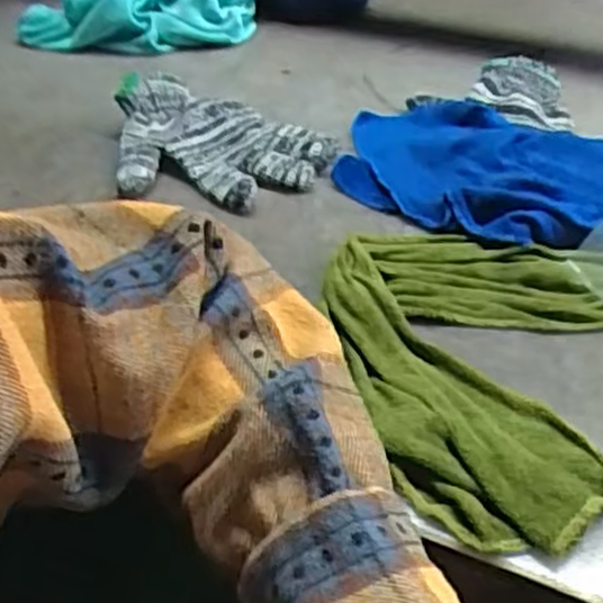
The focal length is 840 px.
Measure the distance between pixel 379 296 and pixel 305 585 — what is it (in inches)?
8.71

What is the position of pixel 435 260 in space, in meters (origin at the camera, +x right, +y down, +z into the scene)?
(0.090, -0.027, 0.559)

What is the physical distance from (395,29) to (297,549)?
0.74m

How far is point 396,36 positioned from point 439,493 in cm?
65.4

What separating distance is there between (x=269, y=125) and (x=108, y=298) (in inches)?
14.99

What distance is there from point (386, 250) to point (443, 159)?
13.0cm

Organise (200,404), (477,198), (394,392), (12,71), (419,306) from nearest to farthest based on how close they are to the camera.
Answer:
(200,404) → (394,392) → (419,306) → (477,198) → (12,71)

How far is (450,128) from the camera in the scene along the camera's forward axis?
702mm

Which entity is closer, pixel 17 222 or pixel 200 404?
pixel 17 222

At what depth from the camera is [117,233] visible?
0.43 meters

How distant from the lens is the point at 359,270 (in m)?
0.53

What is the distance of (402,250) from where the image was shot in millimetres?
567

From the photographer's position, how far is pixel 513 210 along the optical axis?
56.1 cm

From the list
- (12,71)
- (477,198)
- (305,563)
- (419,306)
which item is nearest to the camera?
(305,563)

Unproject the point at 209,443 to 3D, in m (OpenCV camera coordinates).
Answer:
(-0.041, 0.064, 0.382)

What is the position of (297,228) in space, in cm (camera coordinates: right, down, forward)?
(-0.3, -5.3, 61.4)

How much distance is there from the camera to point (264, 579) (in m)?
0.35

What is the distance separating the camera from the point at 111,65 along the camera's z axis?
0.85 metres

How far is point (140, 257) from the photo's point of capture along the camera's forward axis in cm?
41.0

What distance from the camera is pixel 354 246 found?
0.55 meters

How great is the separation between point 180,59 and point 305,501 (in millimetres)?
663

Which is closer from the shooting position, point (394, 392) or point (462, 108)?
point (394, 392)

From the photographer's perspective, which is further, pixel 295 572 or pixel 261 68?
pixel 261 68
